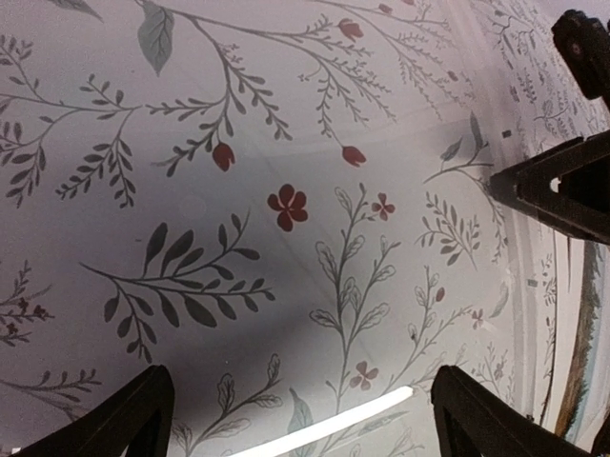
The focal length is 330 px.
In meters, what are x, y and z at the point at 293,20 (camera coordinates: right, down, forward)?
(-0.004, -0.098, 0.136)

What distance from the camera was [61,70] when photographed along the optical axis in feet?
0.30

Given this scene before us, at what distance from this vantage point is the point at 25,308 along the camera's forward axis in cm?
7.9

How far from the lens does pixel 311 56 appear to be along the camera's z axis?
0.450 ft

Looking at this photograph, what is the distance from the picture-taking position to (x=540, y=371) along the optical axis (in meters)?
0.20

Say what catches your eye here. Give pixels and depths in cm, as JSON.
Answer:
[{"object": "pane", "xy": [286, 143], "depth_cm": 12.6}]

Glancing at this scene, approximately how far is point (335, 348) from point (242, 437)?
0.170 ft

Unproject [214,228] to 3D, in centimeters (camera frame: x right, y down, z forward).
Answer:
(-3.0, 0.1, 11.1)

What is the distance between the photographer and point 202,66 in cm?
11.5

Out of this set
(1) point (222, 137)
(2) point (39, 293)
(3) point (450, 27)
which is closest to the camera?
(2) point (39, 293)

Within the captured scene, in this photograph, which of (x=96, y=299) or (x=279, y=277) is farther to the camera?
(x=279, y=277)

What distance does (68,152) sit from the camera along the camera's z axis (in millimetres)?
91

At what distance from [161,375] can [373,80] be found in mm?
157

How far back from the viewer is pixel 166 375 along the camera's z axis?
0.09m

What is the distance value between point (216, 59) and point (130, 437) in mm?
135

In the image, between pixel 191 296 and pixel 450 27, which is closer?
pixel 191 296

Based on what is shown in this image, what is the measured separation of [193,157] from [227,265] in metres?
0.04

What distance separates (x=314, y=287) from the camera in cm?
12.4
